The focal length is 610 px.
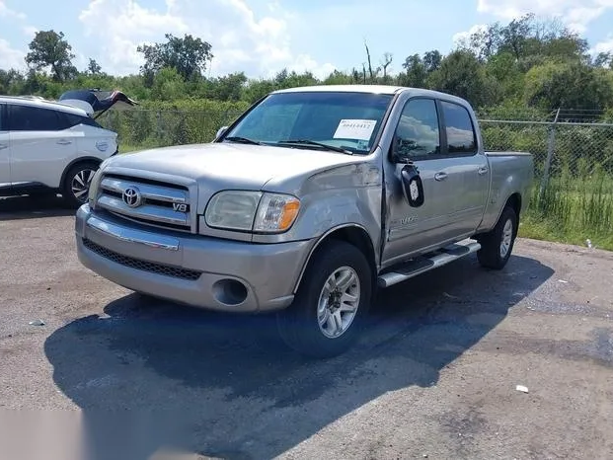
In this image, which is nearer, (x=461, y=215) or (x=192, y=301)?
(x=192, y=301)

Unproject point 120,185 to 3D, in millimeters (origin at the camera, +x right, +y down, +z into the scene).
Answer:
(-1293, -313, 4282)

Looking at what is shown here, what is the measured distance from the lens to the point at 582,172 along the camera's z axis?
1078 cm

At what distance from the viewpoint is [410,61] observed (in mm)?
46243

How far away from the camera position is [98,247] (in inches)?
172

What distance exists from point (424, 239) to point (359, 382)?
1793mm

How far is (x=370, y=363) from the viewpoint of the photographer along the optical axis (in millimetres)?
4382

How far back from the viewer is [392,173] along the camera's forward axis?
482cm

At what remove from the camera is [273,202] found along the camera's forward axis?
384 cm

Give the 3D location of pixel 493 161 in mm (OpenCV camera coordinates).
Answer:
(2004, -737, 6596)

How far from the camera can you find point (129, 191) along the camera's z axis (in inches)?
164

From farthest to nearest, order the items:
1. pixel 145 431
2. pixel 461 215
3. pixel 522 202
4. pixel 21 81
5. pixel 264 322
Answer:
pixel 21 81 > pixel 522 202 > pixel 461 215 > pixel 264 322 > pixel 145 431

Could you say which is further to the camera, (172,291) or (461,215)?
(461,215)

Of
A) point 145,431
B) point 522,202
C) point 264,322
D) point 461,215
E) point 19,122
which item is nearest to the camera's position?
point 145,431

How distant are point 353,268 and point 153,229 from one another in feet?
4.66

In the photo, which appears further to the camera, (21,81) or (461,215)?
(21,81)

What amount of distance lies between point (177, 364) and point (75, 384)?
0.66 metres

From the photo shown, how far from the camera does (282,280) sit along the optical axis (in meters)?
3.86

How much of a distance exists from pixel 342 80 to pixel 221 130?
33.2 metres

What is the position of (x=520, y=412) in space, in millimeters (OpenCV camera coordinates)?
(1343, 1142, 3850)

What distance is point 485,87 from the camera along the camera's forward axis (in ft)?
134

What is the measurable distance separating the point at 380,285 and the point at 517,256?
4.15 meters

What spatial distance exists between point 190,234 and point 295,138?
157 cm
